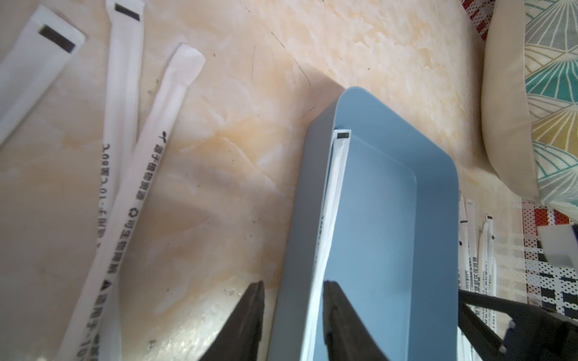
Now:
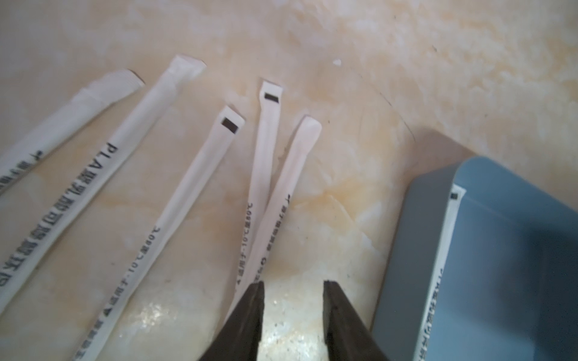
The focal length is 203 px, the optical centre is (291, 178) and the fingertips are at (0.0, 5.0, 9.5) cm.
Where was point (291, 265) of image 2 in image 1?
[183, 219]
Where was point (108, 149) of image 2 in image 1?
out of view
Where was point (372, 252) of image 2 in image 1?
[277, 195]
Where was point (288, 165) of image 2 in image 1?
[161, 98]
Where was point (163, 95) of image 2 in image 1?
out of view
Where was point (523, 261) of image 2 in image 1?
[401, 191]
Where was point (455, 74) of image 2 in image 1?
[341, 27]
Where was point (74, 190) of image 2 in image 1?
out of view
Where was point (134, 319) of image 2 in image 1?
out of view
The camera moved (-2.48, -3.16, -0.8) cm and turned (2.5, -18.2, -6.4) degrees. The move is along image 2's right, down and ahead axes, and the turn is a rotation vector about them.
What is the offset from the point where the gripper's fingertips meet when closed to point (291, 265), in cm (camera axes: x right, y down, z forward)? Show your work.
Same point in image 1: (183, 219)
Lens distortion: small
Corrected for the turn = (183, 219) rotated by (-2.5, 18.2, 6.4) degrees = (251, 216)
Shift in y = 216 - 265 = -49 px
Pixels from centre = 216 - 178 = 38 px
Depth = (focal length * move down - pixels from centre * move ahead) / shift = (203 * (-3.16) - 38 * (-0.8)) / (-49) = (-641.48 - (-30.4)) / (-49) = -611.08 / (-49) = 12.5 cm
Right of the camera: about 0.0 cm
Down from the camera: about 5.1 cm
From the fingertips = (right, down, depth) - fingertips = (0.0, 5.1, 12.5) - (0.0, 5.0, 9.5) = (0.0, 0.1, 3.0) cm
Between the fingers? no
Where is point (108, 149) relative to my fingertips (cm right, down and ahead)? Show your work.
Same point in image 1: out of view, so can't triangulate
Depth: about 10.4 cm
Right of the camera = (x - centre x) * depth / focal length = (108 - 291) * 10.4 / 203 = -9.4 cm
Down from the camera = (y - centre y) * depth / focal length = (149 - 178) * 10.4 / 203 = -1.5 cm
From the fingertips = (right, down, depth) - fingertips = (-9.4, -1.5, 10.4) - (0.0, 5.0, 9.5) = (-9.4, -6.5, 0.9) cm
Between the fingers? no
